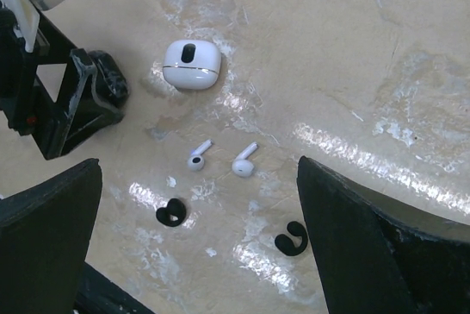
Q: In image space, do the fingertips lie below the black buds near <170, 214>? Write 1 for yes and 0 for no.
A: 0.
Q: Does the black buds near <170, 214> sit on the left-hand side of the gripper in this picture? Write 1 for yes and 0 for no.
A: 1
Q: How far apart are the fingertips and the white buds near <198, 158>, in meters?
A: 0.146 meters.
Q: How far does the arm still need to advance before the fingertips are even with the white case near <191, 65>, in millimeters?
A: 150 millimeters.
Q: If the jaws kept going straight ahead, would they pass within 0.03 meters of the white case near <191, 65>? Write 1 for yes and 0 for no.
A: 0
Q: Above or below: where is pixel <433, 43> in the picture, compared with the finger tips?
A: Above.
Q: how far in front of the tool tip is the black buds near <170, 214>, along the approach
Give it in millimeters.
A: 50 millimeters.
